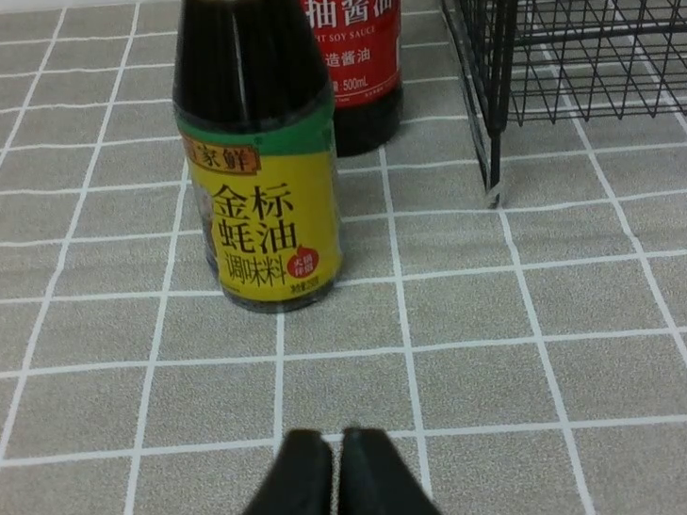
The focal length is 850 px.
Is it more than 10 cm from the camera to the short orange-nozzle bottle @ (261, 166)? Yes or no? Yes.
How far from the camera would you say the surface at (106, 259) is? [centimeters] Roughly 37.0 cm.
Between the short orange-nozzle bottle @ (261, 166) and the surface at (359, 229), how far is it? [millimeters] I get 94 mm.
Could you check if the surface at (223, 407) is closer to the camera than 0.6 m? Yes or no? Yes.
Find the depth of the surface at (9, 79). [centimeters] Depth: 50.6 cm.
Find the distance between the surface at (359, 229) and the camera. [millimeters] Roughly 376 mm.
